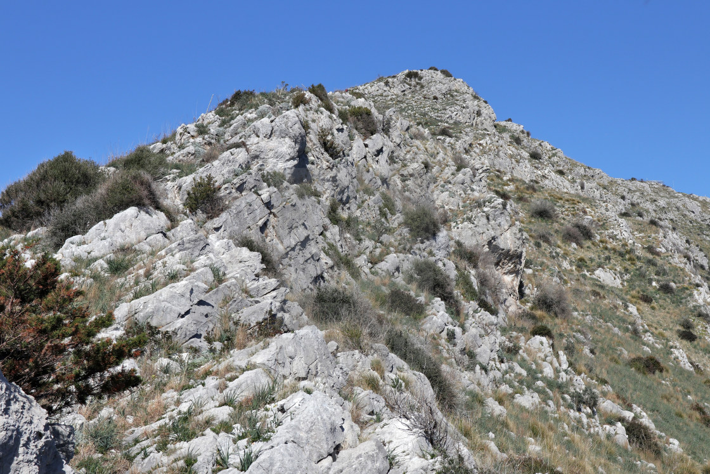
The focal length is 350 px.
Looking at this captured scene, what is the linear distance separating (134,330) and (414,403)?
19.9 ft

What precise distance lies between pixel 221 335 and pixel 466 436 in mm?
5888

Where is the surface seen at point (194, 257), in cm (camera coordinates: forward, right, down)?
(1030, -468, 59)

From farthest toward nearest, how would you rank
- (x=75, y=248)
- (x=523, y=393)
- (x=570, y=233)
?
(x=570, y=233) → (x=523, y=393) → (x=75, y=248)

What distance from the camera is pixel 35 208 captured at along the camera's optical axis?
40.2 ft

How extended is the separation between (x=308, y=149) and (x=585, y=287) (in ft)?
79.2

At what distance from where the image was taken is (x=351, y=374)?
7859 mm

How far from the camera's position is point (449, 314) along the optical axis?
48.5 feet

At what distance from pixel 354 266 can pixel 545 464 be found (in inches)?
372

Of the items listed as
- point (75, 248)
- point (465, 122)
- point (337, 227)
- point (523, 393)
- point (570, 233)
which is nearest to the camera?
point (75, 248)

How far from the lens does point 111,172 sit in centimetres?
1448

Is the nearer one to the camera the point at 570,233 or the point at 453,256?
the point at 453,256

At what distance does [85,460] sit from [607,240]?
40.5 metres

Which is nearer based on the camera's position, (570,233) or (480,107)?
(570,233)

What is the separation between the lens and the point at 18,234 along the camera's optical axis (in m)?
11.6

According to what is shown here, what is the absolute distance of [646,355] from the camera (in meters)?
22.5

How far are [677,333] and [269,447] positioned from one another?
3327cm

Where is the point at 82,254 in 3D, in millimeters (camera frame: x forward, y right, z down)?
(9883, -7659, 480)

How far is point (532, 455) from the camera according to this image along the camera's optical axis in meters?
8.20

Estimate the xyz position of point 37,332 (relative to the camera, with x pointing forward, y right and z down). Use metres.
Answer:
(4.29, -3.88, 1.17)

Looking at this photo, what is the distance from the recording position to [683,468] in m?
12.4

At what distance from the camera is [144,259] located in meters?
9.95

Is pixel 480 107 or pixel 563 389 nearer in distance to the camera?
pixel 563 389
